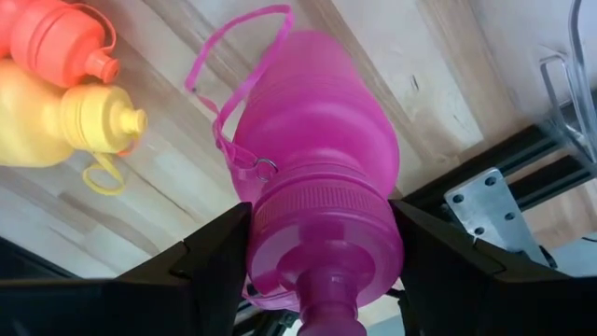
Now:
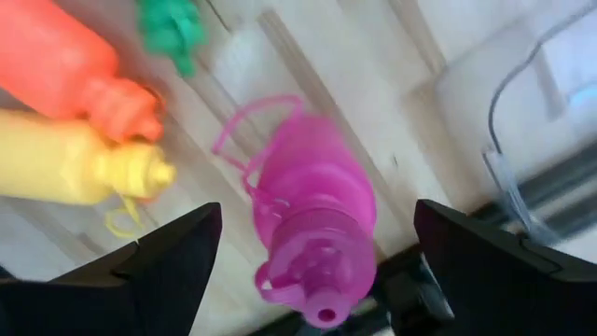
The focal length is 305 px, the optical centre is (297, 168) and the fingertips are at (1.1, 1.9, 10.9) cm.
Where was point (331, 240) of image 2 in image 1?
[340, 228]
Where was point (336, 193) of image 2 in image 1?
[344, 146]
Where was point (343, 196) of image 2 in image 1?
[354, 149]
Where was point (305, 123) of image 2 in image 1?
[299, 40]
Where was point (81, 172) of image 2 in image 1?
[23, 129]
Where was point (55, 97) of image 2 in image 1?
out of view
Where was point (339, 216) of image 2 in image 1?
[348, 188]
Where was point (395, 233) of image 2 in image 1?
[417, 169]
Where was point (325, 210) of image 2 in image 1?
[328, 179]
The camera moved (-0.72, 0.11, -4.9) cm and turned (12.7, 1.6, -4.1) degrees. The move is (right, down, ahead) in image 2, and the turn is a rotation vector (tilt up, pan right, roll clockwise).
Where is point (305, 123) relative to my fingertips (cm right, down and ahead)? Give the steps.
Same point in image 1: (299, 40)
Lens distortion: small
Corrected for the turn = (299, 40) rotated by (-12.7, -1.6, 4.1) degrees = (297, 114)
Parallax in y = 114 - 123 = -9 px, too small to triangulate
Depth by eye ~ 26.8 cm
Right of the camera = (x - centre x) * depth / focal length = (305 - 297) * 26.8 / 305 = 0.7 cm
Down from the camera = (y - centre y) * depth / focal length = (123 - 168) * 26.8 / 305 = -4.0 cm
From the fingertips = (right, down, depth) - fingertips = (0.7, -4.0, 26.8) - (1.1, 1.9, 10.9) = (-0.4, -5.9, 15.9) cm
Would closing now pinch that exact spot? no
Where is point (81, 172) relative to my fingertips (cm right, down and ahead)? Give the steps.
Same point in image 1: (23, 129)
Lens distortion: small
Corrected for the turn = (23, 129) rotated by (-12.7, -1.6, 4.1) degrees = (11, 177)
Parallax in x = 11 - 81 = -70 px
Pixels from centre = 11 - 297 = -286 px
Depth = (focal length * move right - pixels from centre * move ahead) / parallax = (305 * (-0.72) - (-286) * (-4.9)) / (-70) = (-219.6 - 1401.4) / (-70) = -1621 / (-70) = 23.2 cm
Right of the camera = (x - centre x) * depth / focal length = (81 - 297) * 23.2 / 305 = -16.4 cm
Down from the camera = (y - centre y) * depth / focal length = (172 - 168) * 23.2 / 305 = 0.3 cm
From the fingertips = (right, down, depth) - fingertips = (-16.4, 0.3, 23.2) - (1.1, 1.9, 10.9) = (-17.5, -1.6, 12.3) cm
Would closing now pinch that exact spot? no
